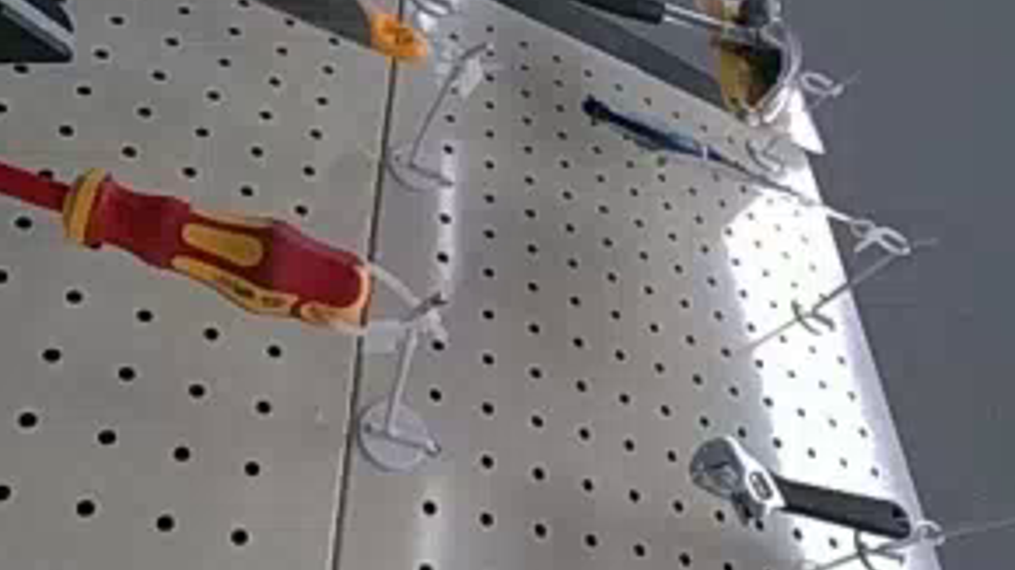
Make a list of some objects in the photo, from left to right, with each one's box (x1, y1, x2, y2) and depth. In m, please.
- white plastic hook: [354, 266, 448, 472], 0.350 m
- white plastic hook: [388, 42, 490, 192], 0.378 m

